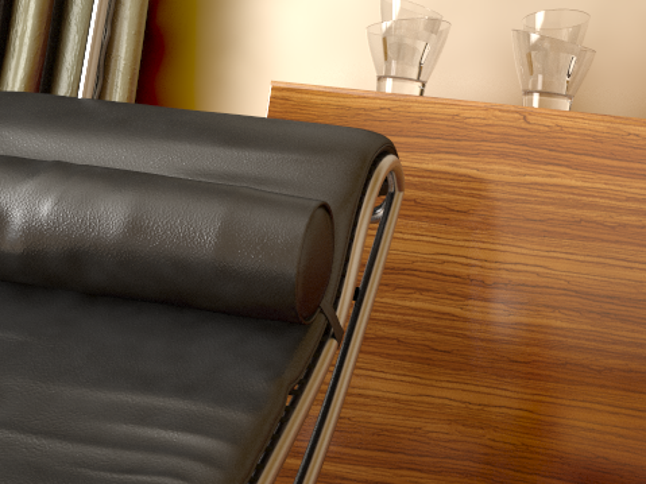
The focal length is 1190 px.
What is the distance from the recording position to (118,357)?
4.21ft

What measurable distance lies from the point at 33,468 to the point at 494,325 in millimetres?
951

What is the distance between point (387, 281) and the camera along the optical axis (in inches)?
78.2

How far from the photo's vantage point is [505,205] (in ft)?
6.34

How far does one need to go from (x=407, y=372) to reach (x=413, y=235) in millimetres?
218

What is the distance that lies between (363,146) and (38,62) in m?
1.02

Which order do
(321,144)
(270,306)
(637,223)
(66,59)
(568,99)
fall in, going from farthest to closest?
(66,59) > (568,99) > (637,223) > (321,144) > (270,306)

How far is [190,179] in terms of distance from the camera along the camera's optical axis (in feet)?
4.33

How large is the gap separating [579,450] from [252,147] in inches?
31.3

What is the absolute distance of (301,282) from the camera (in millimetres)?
1244

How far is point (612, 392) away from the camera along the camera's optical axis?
1.89 meters

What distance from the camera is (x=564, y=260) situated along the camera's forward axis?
75.1 inches

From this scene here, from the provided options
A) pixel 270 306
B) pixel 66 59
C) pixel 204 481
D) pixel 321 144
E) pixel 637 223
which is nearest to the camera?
pixel 204 481

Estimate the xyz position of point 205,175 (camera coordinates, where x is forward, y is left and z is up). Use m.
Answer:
(1.43, 0.14, 0.08)

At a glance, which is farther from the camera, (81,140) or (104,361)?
(81,140)

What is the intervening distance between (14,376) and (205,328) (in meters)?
0.19

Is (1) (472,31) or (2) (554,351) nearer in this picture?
(2) (554,351)

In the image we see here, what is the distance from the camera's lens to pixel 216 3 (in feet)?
8.35

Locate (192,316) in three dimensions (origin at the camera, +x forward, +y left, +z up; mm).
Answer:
(1338, 138, -76)

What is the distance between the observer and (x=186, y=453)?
1153 mm

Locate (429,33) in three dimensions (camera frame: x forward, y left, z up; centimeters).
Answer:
(208, -19, 37)

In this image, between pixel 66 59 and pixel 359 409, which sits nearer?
pixel 359 409

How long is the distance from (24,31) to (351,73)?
2.12 feet
